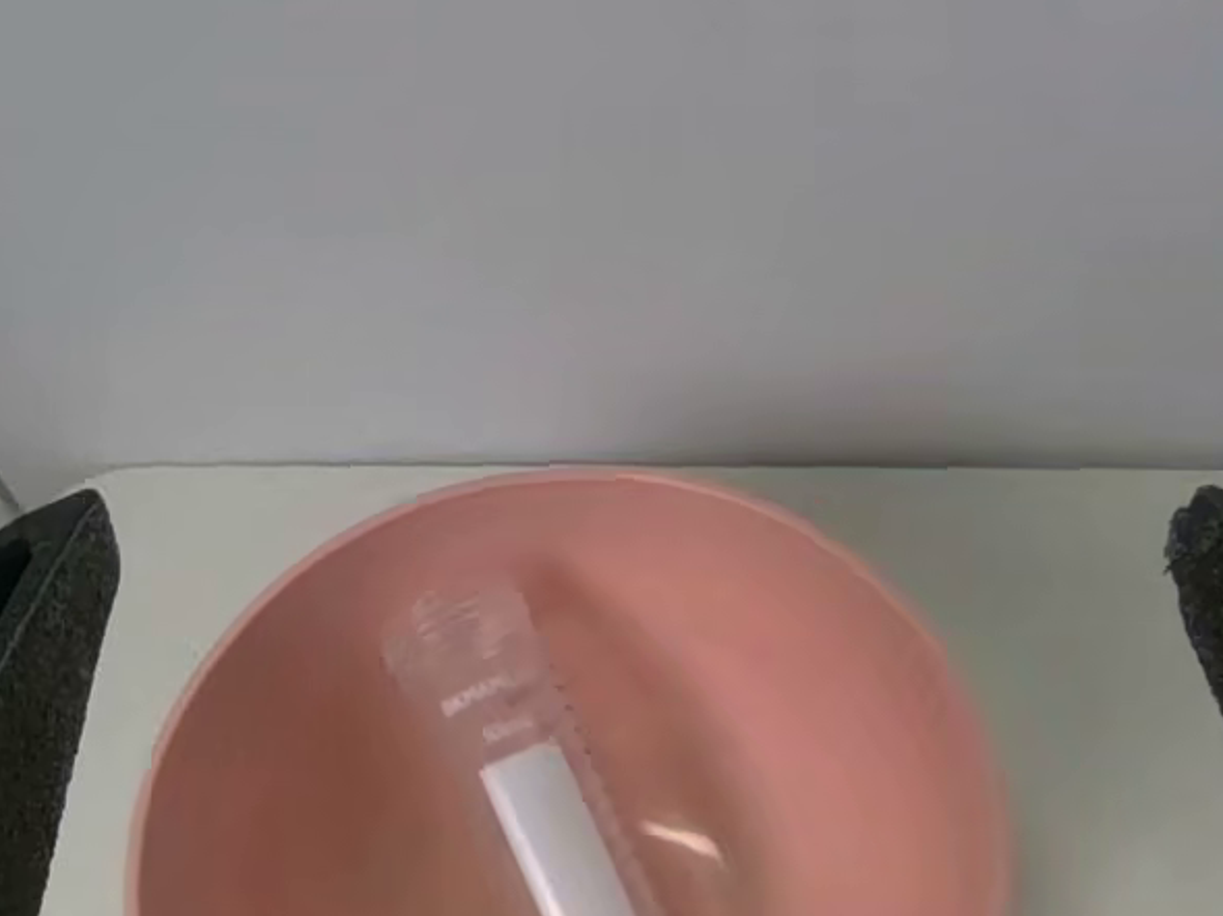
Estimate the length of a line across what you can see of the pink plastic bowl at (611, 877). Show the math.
Actual size ≈ 14.7 cm
Edge pixels: (129, 877), (1006, 877)
Size in pixels = 1006 − 129 = 877 px
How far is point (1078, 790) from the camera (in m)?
0.298
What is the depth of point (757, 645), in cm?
27.9
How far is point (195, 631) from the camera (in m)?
0.357
